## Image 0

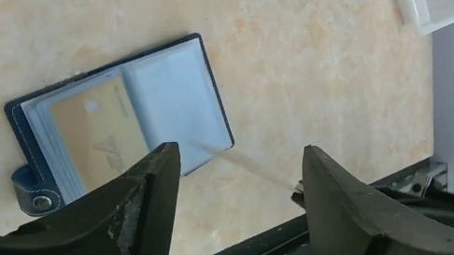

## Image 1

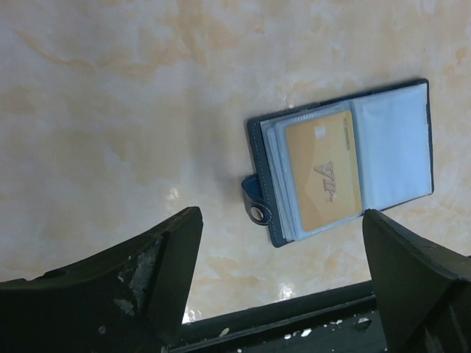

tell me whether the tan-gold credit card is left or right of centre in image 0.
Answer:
Left.
